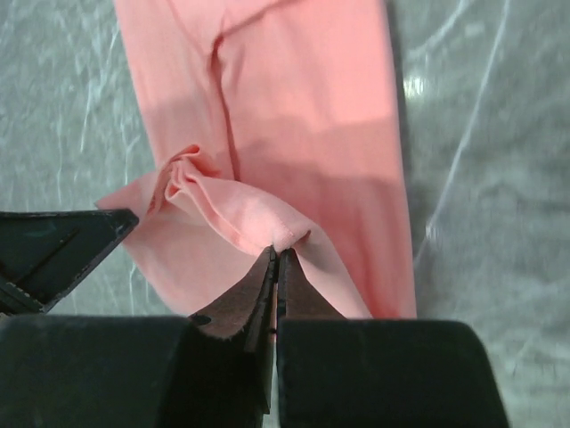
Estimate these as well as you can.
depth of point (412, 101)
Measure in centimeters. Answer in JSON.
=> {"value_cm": 20.0}
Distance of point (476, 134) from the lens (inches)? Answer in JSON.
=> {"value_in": 7.4}
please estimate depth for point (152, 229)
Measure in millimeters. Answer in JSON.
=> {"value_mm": 268}
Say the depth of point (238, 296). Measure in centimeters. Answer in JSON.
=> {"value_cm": 9.2}
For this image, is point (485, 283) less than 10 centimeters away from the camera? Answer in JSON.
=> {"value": false}
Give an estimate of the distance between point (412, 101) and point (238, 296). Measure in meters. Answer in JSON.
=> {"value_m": 0.161}
